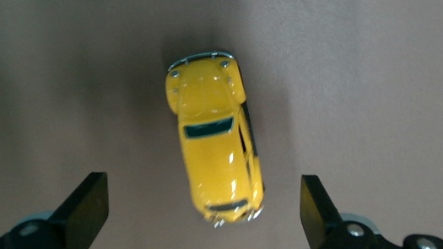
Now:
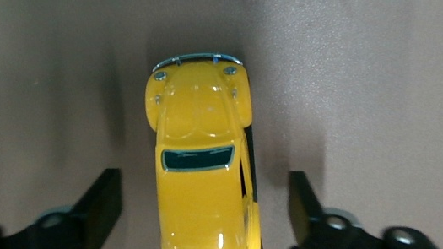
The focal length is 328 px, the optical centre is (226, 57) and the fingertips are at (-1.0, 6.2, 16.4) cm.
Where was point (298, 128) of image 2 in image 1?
[281, 100]
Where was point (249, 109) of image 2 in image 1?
[242, 90]
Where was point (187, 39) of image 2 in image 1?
[191, 43]
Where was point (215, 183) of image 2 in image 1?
[222, 144]
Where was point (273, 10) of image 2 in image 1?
[252, 14]
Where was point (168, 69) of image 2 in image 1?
[180, 68]
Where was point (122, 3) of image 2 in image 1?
[139, 23]
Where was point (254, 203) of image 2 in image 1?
[254, 157]
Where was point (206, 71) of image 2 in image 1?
[207, 66]
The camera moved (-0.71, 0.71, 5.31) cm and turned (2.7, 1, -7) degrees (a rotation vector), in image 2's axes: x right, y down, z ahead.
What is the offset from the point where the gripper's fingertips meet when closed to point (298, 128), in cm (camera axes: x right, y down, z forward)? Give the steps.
In image 1: (281, 100)
Lens distortion: small
Without the rotation = (281, 100) rotated by (-2.7, -1, 7) degrees = (269, 122)
Parallax in x = 269 - 298 = -29 px
Pixels from centre = 269 - 226 = 43 px
Depth = (focal length * move right - pixels from centre * move ahead) / parallax = (328 * (-0.71) - 43 * 5.31) / (-29) = (-232.88 - 228.33) / (-29) = -461.21 / (-29) = 15.9 cm
Right of the camera = (x - centre x) * depth / focal length = (298 - 226) * 15.9 / 328 = 3.5 cm
Down from the camera = (y - centre y) * depth / focal length = (128 - 57) * 15.9 / 328 = 3.4 cm
Offset = (right, down, depth) - fingertips = (3.5, 3.4, 15.9) - (-1.0, 6.2, 16.4) = (4.5, -2.8, -0.5) cm
Is that point where the fingertips would close? no
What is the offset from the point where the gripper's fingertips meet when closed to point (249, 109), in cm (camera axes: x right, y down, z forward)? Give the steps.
In image 1: (242, 90)
Lens distortion: small
Without the rotation = (242, 90) rotated by (-2.7, -1, 7) degrees = (231, 107)
Parallax in x = 231 - 249 = -18 px
Pixels from centre = 231 - 226 = 5 px
Depth = (focal length * move right - pixels from centre * move ahead) / parallax = (328 * (-0.71) - 5 * 5.31) / (-18) = (-232.88 - 26.55) / (-18) = -259.43 / (-18) = 14.4 cm
Right of the camera = (x - centre x) * depth / focal length = (249 - 226) * 14.4 / 328 = 1.0 cm
Down from the camera = (y - centre y) * depth / focal length = (109 - 57) * 14.4 / 328 = 2.3 cm
Offset = (right, down, depth) - fingertips = (1.0, 2.3, 14.4) - (-1.0, 6.2, 16.4) = (2.0, -3.9, -2.0) cm
Is that point where the fingertips would close? no
